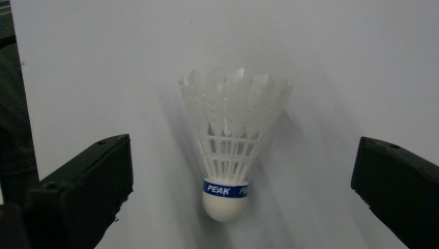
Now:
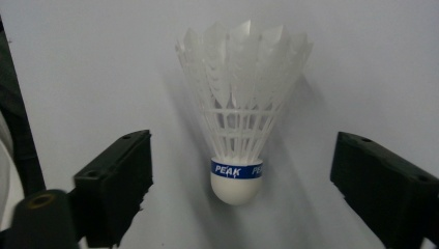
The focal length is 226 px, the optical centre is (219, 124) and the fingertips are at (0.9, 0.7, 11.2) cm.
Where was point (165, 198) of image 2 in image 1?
[156, 215]
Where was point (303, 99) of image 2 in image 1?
[285, 130]
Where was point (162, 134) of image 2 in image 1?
[157, 155]
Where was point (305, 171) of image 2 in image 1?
[285, 194]
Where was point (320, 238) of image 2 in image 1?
out of view
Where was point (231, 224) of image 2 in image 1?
[220, 240]
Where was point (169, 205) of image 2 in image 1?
[160, 222]
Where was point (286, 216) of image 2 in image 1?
[268, 234]
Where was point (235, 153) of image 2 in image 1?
[225, 174]
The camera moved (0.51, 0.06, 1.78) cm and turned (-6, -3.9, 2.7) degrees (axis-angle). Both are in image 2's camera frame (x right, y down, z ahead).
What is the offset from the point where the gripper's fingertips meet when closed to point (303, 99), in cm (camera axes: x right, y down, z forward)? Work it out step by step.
Match in image 1: (285, 130)
Lens distortion: small
Corrected for the turn = (285, 130) rotated by (6, 3.9, -2.7) degrees = (302, 103)
Shift in y = 103 - 99 = 4 px, too small to triangulate
Estimated depth ≈ 13.3 cm
Right of the camera = (x - centre x) × depth / focal length = (303 - 219) × 13.3 / 226 = 4.9 cm
Down from the camera = (y - centre y) × depth / focal length = (99 - 124) × 13.3 / 226 = -1.5 cm
Offset = (right, down, depth) - fingertips = (4.9, -1.5, 13.3) - (0.9, 0.7, 11.2) = (4.0, -2.2, 2.1) cm
Between the fingers? no
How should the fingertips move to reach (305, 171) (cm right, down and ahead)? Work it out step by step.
Match in image 1: (285, 194)
Lens distortion: small
Corrected for the turn = (285, 194) rotated by (6, 3.9, -2.7) degrees = (303, 167)
Shift in y = 167 - 171 = -4 px, too small to triangulate
Estimated depth ≈ 12.4 cm
Right of the camera = (x - centre x) × depth / focal length = (305 - 219) × 12.4 / 226 = 4.7 cm
Down from the camera = (y - centre y) × depth / focal length = (171 - 124) × 12.4 / 226 = 2.6 cm
Offset = (right, down, depth) - fingertips = (4.7, 2.6, 12.4) - (0.9, 0.7, 11.2) = (3.8, 1.9, 1.2) cm
Between the fingers? no
